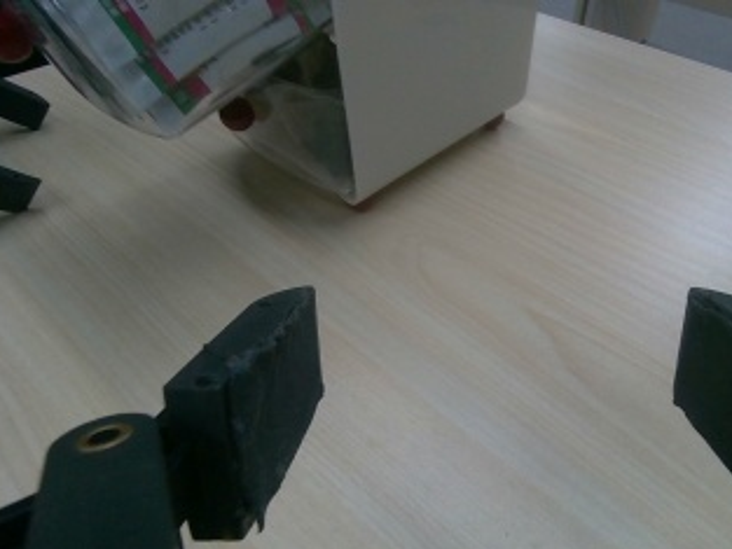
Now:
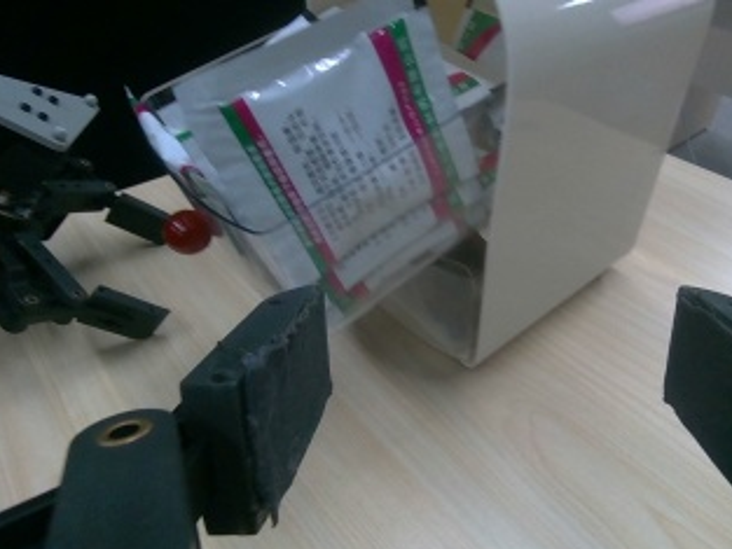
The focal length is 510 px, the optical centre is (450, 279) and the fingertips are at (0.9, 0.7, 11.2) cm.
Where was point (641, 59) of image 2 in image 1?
out of view
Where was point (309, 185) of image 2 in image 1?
out of view
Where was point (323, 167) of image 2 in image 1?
out of view
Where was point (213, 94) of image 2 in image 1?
out of view
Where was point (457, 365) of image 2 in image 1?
[339, 203]
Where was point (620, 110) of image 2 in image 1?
out of view
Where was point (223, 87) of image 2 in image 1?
out of view
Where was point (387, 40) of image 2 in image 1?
out of view
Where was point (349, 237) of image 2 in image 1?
[164, 11]
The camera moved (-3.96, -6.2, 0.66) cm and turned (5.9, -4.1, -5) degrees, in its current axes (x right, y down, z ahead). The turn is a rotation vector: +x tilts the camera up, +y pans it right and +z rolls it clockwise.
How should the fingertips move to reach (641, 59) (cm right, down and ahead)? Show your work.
Match in image 1: out of view, so can't triangulate
Depth by eye ≈ 22.0 cm
Right of the camera = (x - centre x) · depth / focal length = (641 - 450) · 22.0 / 510 = 8.2 cm
Down from the camera = (y - centre y) · depth / focal length = (59 - 279) · 22.0 / 510 = -9.5 cm
Offset = (right, down, depth) - fingertips = (8.2, -9.5, 22.0) - (0.9, 0.7, 11.2) = (7.3, -10.2, 10.8) cm
If I closed now, would that point be between the fingertips? no
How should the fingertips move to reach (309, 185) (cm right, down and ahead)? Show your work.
Match in image 1: out of view, so can't triangulate
Depth by eye ≈ 15.8 cm
Right of the camera = (x - centre x) · depth / focal length = (309 - 450) · 15.8 / 510 = -4.4 cm
Down from the camera = (y - centre y) · depth / focal length = (185 - 279) · 15.8 / 510 = -2.9 cm
Offset = (right, down, depth) - fingertips = (-4.4, -2.9, 15.8) - (0.9, 0.7, 11.2) = (-5.3, -3.6, 4.6) cm
If I closed now, would that point be between the fingertips? no
